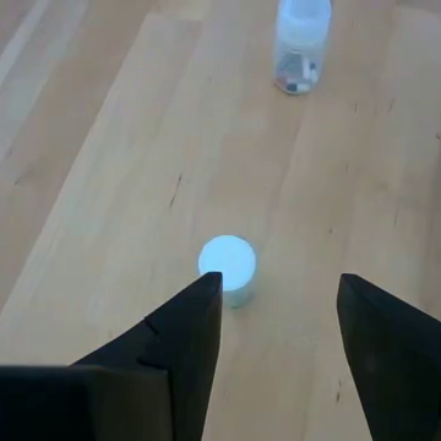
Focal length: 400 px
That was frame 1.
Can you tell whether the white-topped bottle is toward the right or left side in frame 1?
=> Right
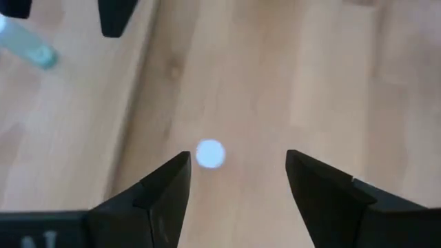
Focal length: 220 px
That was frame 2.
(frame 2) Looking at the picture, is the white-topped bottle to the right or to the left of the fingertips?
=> Left
